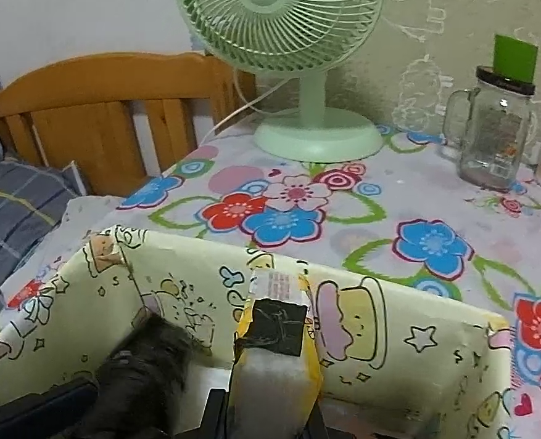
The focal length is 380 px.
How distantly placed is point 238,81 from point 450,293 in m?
0.473

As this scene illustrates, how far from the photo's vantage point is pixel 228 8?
1.124 feet

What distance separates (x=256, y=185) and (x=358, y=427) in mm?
291

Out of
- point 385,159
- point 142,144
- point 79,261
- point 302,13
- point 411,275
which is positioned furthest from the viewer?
point 142,144

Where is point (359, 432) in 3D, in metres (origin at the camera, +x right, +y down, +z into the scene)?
(0.046, 0.106, 0.166)

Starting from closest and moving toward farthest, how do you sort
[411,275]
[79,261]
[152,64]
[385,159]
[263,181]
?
[79,261], [411,275], [263,181], [385,159], [152,64]

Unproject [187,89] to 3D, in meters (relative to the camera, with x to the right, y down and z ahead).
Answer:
(-0.144, -0.241, 0.652)

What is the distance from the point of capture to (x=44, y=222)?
2.420 ft

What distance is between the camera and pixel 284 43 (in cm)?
35.4

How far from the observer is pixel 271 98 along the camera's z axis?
0.632m

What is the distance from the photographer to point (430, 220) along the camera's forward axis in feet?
1.147

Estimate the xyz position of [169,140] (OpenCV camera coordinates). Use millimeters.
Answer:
(-200, -166, 741)

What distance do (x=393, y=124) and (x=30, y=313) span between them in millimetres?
554

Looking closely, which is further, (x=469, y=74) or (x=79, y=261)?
(x=469, y=74)

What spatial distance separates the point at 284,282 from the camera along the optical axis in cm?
13.7

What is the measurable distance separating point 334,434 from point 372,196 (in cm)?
32.4

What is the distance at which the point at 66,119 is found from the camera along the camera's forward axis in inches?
32.93

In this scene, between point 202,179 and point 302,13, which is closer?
point 302,13

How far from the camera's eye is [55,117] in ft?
2.795

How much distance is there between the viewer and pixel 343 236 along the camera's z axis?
1.089 feet

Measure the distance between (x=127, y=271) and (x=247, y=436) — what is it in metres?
0.125

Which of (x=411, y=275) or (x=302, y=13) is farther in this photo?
(x=302, y=13)

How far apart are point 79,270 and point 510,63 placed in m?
0.437
